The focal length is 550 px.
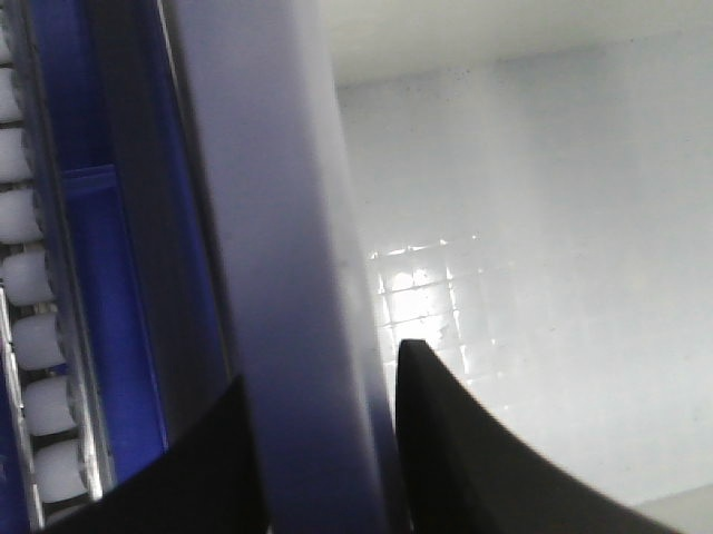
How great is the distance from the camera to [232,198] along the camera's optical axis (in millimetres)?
78

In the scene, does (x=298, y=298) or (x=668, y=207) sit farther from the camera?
(x=668, y=207)

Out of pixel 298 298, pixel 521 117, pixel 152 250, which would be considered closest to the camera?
pixel 298 298

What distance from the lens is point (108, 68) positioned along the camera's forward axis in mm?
302

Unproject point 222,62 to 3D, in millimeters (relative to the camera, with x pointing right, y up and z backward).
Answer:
(-17, 25, -77)

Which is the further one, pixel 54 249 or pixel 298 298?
pixel 54 249

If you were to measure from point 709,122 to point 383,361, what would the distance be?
0.225m

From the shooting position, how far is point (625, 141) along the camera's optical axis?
30.6cm

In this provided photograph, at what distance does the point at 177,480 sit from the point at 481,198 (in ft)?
0.810

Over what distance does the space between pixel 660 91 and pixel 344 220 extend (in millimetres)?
302

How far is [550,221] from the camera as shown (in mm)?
296

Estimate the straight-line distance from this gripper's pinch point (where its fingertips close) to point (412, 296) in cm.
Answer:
16.8

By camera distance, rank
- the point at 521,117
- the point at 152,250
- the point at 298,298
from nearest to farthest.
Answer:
the point at 298,298
the point at 152,250
the point at 521,117

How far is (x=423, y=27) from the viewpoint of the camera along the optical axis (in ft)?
0.743

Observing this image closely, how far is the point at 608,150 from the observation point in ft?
0.998

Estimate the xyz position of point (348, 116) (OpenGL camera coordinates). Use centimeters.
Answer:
(0.3, 6.6, -28.6)

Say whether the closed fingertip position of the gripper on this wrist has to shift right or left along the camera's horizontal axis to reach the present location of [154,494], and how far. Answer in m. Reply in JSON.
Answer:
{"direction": "left", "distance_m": 0.023}

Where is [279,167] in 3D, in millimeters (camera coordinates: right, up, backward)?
(-9, 11, -78)

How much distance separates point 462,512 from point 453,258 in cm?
22.6

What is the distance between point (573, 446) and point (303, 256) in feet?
0.880

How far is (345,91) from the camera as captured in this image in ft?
0.936

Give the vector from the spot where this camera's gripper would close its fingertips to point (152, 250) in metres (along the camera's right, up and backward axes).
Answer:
(-0.090, 0.026, -0.141)

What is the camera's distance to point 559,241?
296 mm

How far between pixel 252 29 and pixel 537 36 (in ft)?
0.752

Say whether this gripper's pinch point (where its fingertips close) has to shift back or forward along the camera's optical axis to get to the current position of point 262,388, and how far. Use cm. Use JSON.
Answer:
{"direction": "back", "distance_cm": 3.8}

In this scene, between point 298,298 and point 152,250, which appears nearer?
point 298,298

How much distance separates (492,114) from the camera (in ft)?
0.971
